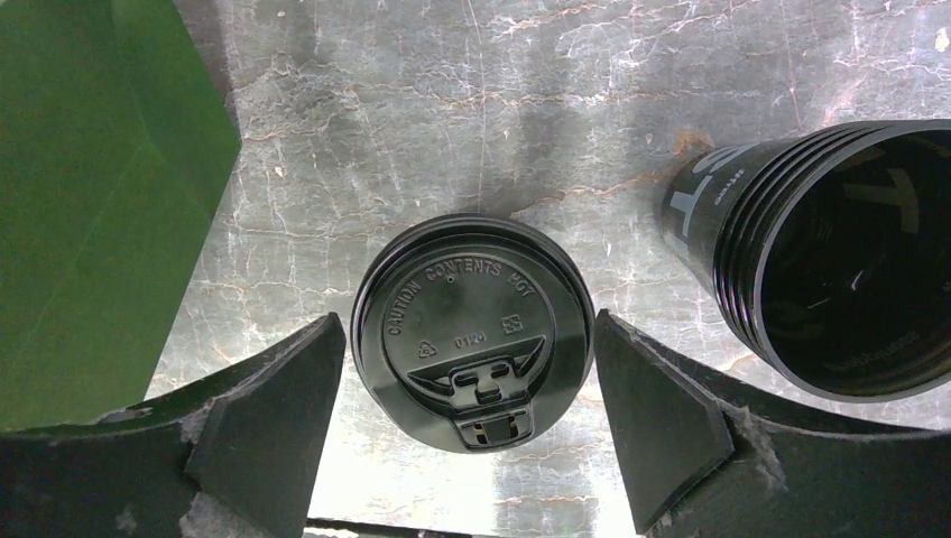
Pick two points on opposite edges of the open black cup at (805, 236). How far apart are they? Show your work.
Physical size ≈ 8.2 cm
Edge pixels: (805, 136), (805, 390)
Size in the image = 390 - 136 = 254 px
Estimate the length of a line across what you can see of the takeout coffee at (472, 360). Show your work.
Physical size ≈ 8.8 cm
Edge pixels: (472, 214), (472, 453)
Size in the image = 453 - 214 = 239 px
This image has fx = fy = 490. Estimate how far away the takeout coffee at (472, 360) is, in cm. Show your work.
Distance from the camera = focal length · physical size / size in the image = 490 · 8.8 / 239 = 18.0 cm
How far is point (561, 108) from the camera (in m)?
0.242
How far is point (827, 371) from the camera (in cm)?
16.8
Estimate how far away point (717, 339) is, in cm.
28.0
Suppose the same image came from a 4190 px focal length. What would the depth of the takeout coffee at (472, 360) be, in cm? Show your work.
Distance from the camera = focal length · physical size / size in the image = 4190 · 8.8 / 239 = 154.3 cm
